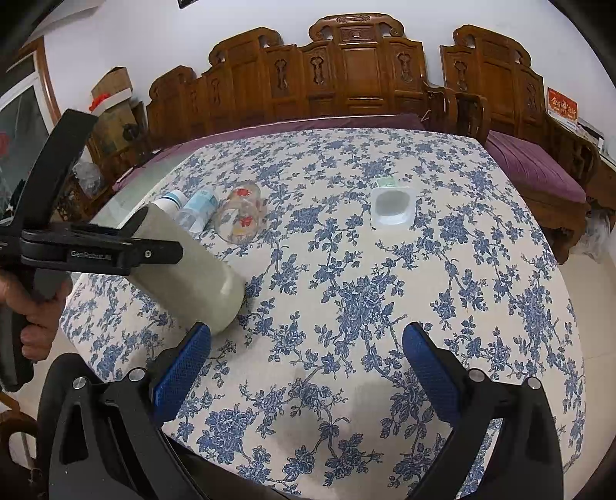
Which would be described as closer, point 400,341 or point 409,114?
point 400,341

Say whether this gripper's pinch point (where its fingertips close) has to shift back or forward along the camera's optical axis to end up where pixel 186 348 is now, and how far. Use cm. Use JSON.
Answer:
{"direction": "back", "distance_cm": 4.2}

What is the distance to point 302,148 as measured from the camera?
0.58 metres

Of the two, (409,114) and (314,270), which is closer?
(314,270)

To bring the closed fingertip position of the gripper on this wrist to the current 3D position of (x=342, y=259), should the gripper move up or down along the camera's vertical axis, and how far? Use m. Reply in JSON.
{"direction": "up", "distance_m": 0.036}

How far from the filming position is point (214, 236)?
1.252ft

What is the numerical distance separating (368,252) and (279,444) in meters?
0.24

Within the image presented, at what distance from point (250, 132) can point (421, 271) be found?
4.193ft

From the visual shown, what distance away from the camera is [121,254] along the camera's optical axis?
0.380 ft

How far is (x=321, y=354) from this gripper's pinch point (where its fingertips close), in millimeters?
108

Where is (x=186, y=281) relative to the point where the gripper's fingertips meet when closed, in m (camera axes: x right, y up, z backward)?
(-0.105, 0.017, -0.057)

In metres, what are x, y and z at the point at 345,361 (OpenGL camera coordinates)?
(0.038, -0.098, -0.211)

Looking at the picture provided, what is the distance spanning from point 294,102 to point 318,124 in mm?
297

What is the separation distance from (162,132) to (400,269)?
6.995ft

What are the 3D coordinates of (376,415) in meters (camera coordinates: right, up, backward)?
(0.062, -0.137, -0.169)

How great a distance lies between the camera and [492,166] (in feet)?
1.33

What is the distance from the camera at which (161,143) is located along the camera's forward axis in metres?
1.59

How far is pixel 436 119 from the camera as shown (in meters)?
0.70

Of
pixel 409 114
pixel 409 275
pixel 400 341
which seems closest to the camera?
pixel 400 341

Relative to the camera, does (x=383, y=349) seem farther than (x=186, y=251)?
Yes

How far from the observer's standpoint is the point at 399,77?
2.995ft

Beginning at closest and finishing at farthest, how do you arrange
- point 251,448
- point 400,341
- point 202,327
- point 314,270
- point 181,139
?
1. point 202,327
2. point 251,448
3. point 400,341
4. point 314,270
5. point 181,139

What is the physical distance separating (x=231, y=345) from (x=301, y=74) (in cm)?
141.8

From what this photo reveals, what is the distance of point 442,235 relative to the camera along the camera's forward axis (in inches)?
11.55

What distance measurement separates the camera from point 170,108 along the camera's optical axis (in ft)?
4.52

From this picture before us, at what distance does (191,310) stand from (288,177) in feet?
1.16

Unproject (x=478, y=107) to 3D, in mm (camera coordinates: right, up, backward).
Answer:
(585, 519, -517)
